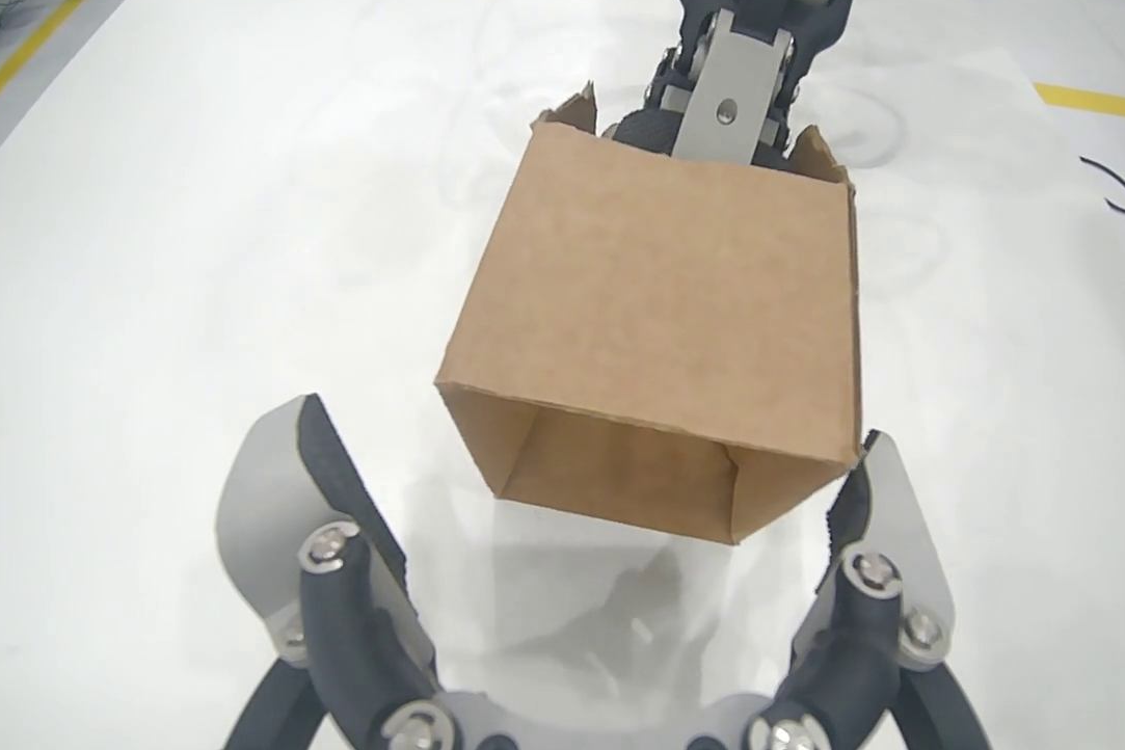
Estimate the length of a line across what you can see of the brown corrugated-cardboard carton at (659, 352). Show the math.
Actual size ≈ 10.7 cm
Opposite edges: (627, 522), (696, 163)
Apparent size = sqrt((696 - 627)^2 + (522 - 163)^2) = 366 px
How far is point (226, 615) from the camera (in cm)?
14.4
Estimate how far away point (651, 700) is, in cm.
14.1
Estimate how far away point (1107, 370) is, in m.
0.20
